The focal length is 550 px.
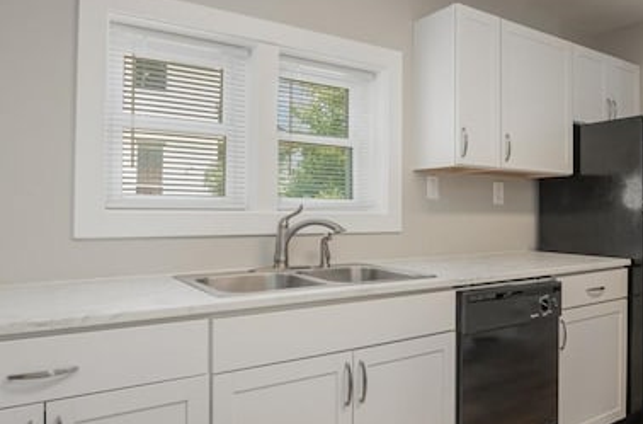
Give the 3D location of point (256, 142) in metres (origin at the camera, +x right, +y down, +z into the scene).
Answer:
(-0.27, -0.30, 2.39)

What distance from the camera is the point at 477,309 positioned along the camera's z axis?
210 cm

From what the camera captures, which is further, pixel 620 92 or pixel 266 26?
pixel 620 92

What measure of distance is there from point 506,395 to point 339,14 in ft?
6.09

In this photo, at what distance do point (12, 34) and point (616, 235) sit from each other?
281 cm

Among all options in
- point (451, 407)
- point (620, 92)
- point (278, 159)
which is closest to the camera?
point (451, 407)

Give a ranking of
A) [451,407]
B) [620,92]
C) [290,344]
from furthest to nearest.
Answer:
1. [620,92]
2. [451,407]
3. [290,344]

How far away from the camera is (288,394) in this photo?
1733mm

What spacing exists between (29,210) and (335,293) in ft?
3.47

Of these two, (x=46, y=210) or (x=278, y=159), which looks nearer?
(x=46, y=210)

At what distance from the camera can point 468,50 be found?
8.47 ft

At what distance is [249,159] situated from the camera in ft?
7.87

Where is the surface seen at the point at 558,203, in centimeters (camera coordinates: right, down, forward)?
(144, -5, 317)

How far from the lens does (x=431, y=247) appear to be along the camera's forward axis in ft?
9.43

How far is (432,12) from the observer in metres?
2.85

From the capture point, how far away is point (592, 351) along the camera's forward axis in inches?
101

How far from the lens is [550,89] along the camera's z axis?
2901 millimetres

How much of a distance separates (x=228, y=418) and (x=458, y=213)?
1.78 metres

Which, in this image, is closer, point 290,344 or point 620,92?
point 290,344

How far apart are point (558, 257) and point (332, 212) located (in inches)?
52.3

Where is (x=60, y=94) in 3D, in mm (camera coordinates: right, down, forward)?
(-881, -405, 2012)

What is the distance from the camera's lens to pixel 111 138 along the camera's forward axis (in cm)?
217

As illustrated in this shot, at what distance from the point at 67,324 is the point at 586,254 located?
262cm
